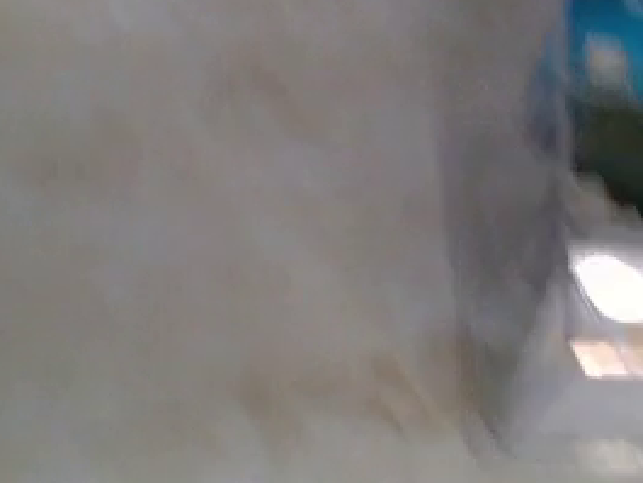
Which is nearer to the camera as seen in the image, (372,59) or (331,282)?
(331,282)

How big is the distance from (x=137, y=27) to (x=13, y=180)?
0.057m

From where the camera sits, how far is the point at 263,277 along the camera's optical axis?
252mm

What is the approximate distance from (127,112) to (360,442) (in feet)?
0.342

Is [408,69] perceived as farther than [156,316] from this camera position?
Yes

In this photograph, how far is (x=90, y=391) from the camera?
22.7 cm

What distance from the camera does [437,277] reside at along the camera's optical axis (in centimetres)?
27.0

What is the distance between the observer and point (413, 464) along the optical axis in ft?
0.824

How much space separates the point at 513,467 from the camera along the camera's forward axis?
26.1 centimetres

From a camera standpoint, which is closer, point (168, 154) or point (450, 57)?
point (168, 154)

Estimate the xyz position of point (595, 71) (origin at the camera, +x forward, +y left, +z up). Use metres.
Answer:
(0.243, -0.070, 0.044)

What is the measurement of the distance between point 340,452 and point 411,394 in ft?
0.083

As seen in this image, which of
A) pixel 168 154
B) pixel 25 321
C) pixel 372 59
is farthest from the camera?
pixel 372 59

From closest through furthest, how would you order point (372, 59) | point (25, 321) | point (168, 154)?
point (25, 321)
point (168, 154)
point (372, 59)

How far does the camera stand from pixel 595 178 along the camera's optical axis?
244 millimetres

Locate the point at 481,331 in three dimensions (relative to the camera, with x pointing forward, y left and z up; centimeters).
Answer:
(27.0, -4.4, -2.4)

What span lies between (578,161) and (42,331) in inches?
5.41

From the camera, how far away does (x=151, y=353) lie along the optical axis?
235mm

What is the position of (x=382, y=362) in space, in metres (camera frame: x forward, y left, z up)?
(0.257, -0.016, -0.031)

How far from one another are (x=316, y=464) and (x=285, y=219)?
63 millimetres

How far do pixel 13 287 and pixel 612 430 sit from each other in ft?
0.525

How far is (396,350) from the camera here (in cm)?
25.9

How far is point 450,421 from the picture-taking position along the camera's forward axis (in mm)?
258
